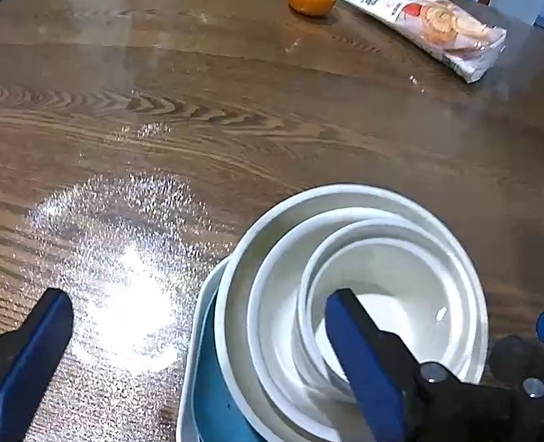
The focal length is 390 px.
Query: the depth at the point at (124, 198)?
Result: The point at (124, 198) has a depth from the camera of 25.9 cm.
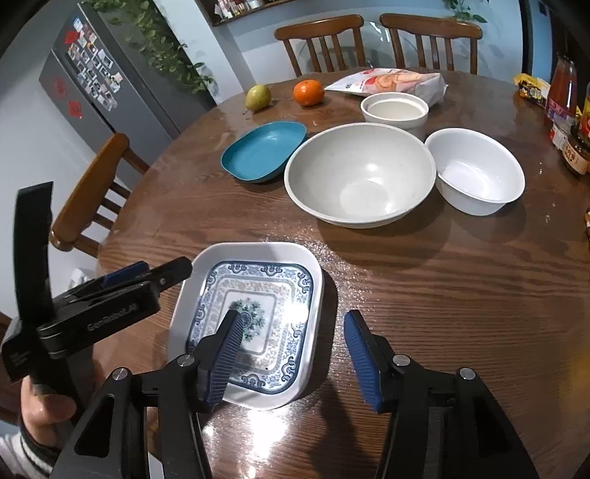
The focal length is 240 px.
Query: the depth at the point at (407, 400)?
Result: The point at (407, 400) has a depth from the camera of 5.4 cm.
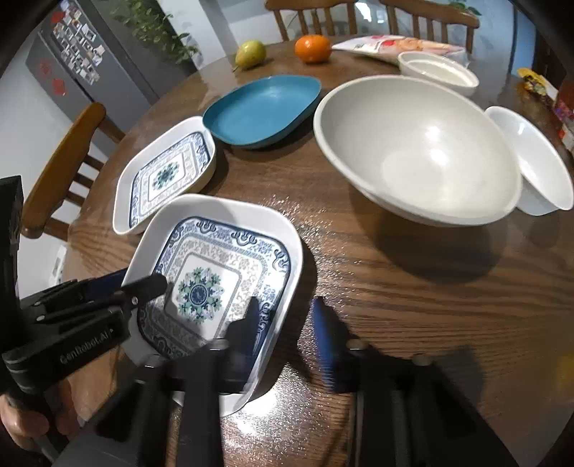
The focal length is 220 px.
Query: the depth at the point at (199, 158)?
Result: The point at (199, 158) has a depth from the camera of 22.2 cm.
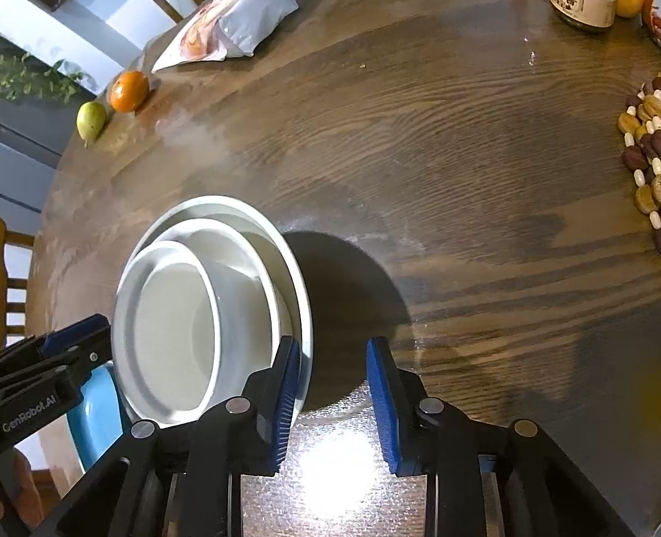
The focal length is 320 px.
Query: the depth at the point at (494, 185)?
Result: The point at (494, 185) has a depth from the camera of 15.3 cm.
